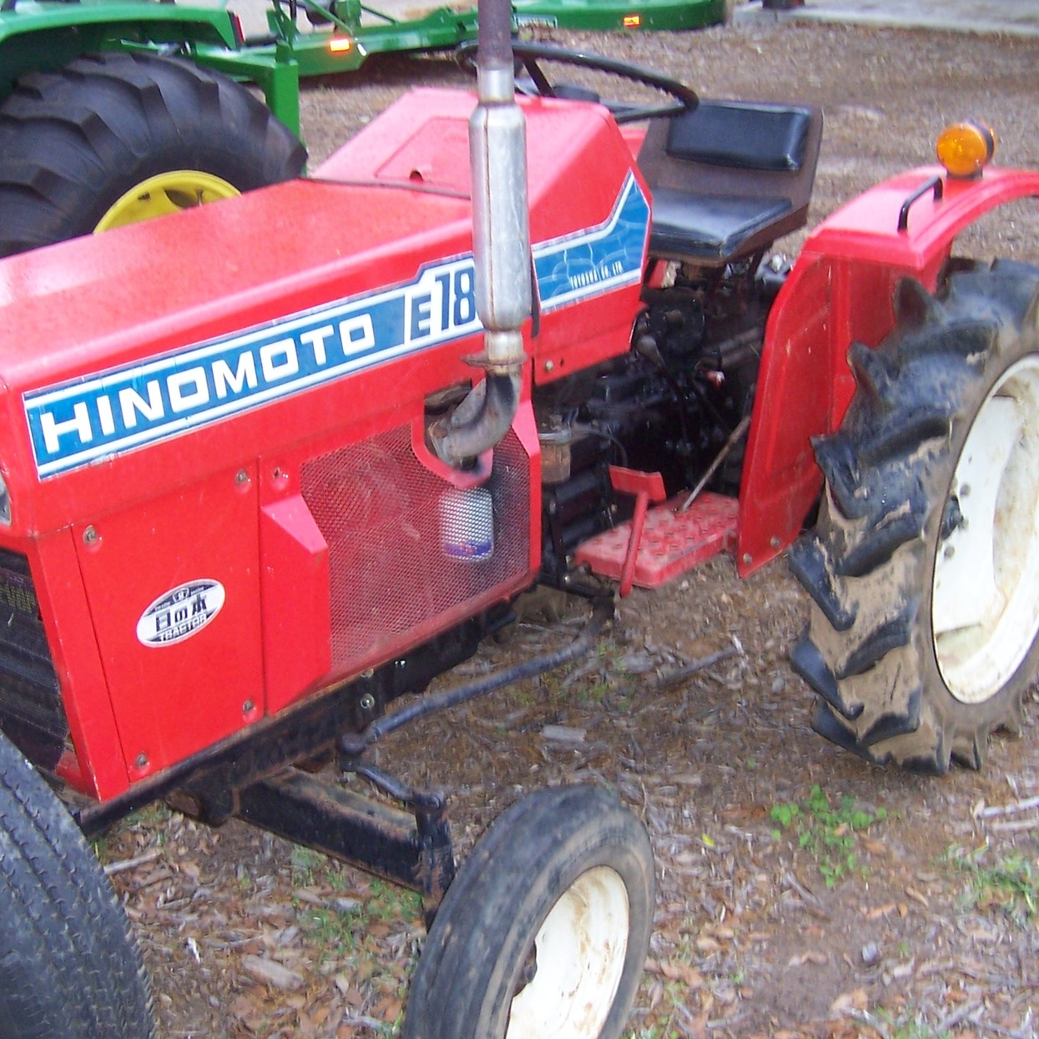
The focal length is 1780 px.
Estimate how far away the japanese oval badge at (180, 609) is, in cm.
216.7
